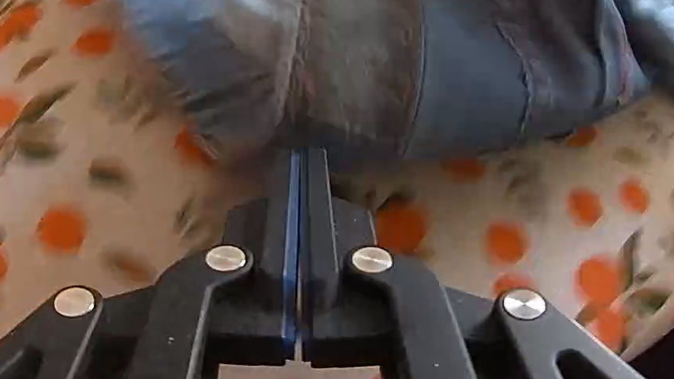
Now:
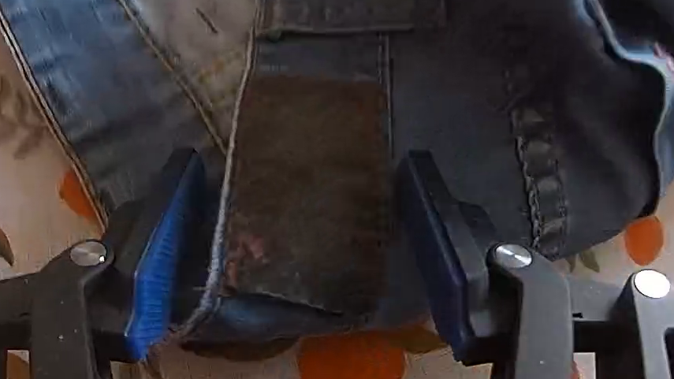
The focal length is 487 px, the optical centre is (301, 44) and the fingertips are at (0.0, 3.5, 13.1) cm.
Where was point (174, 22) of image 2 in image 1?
[253, 45]
